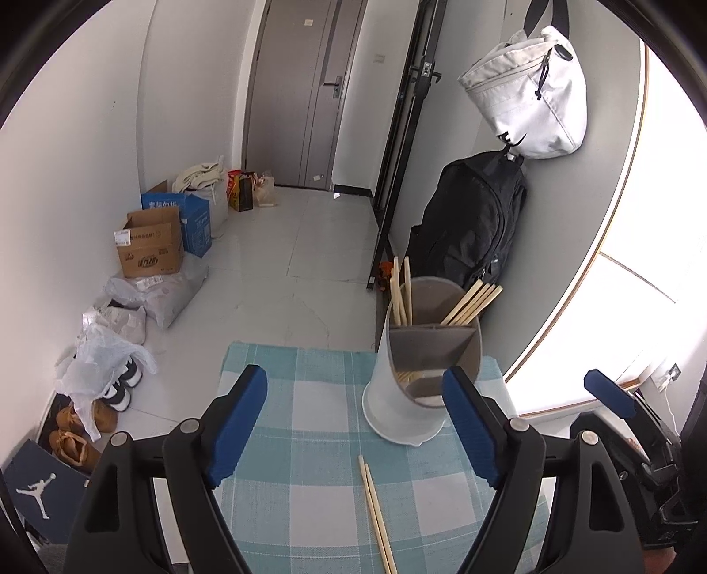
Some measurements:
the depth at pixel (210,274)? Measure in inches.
45.2 inches from the camera.
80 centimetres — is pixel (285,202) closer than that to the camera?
no
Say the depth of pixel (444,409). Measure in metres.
Somewhere near 0.247 metres.
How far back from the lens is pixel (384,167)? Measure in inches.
The depth is 78.7 inches.
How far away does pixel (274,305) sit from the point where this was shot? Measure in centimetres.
Estimated at 108.1 centimetres.
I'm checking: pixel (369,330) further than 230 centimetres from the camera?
no
